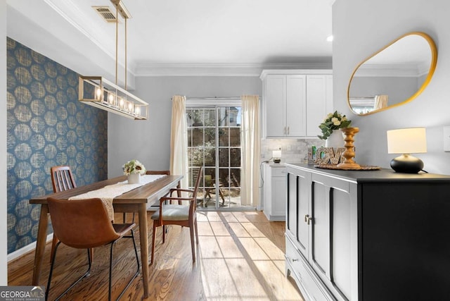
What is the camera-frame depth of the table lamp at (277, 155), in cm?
419.9
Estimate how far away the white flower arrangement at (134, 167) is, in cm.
274.4
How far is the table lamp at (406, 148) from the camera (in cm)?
124.2
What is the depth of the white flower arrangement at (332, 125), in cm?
182.4
